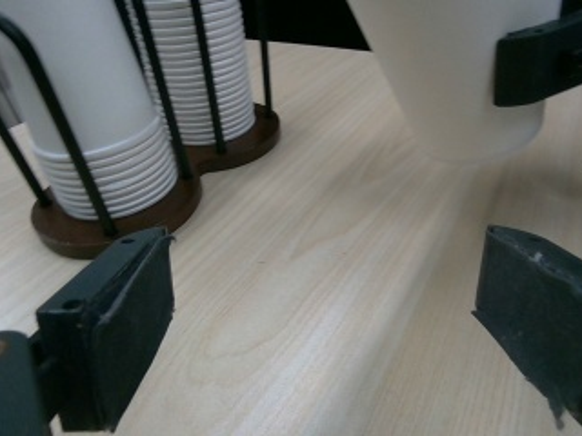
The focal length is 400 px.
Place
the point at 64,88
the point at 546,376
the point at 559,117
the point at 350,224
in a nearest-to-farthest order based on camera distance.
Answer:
the point at 546,376
the point at 64,88
the point at 350,224
the point at 559,117

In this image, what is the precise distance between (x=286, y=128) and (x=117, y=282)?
0.290 m

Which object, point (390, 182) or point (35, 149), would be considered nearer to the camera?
point (35, 149)

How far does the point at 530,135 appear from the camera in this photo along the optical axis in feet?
0.524

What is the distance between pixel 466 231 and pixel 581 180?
0.104 metres

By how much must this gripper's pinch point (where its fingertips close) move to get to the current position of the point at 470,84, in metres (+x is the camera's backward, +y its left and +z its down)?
(-0.026, -0.053, -0.055)

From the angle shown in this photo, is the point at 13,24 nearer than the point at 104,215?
Yes

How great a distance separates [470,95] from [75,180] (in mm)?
200

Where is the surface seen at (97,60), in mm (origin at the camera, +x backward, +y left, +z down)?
(-194, 96, -78)

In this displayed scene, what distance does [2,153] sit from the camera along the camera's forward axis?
1.121ft

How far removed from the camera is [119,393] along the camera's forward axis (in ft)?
0.219

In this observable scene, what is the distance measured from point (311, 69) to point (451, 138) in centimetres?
32.9

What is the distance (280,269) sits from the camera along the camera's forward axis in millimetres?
213

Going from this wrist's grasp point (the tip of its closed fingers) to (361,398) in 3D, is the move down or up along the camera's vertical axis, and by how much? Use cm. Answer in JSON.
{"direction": "down", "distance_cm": 6.4}

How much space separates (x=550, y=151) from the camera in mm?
290

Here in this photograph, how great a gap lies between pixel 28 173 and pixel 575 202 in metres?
0.337

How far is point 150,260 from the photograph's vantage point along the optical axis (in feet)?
0.256

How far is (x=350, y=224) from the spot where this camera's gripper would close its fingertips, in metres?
0.127

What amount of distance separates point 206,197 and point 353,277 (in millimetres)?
120

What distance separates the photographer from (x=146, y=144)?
8.94 inches

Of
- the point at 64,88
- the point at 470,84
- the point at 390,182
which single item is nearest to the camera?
the point at 470,84

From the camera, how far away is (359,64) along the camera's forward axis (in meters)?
0.461

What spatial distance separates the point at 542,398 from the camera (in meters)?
0.150

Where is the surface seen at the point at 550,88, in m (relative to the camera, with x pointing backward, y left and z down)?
(-0.132, -0.088, -0.044)

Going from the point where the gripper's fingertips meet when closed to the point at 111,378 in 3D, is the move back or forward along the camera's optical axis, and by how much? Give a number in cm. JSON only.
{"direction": "back", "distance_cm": 4.8}

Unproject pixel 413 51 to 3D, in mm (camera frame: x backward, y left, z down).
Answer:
(-137, -43, -58)

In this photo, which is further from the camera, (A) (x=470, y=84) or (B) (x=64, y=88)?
(B) (x=64, y=88)
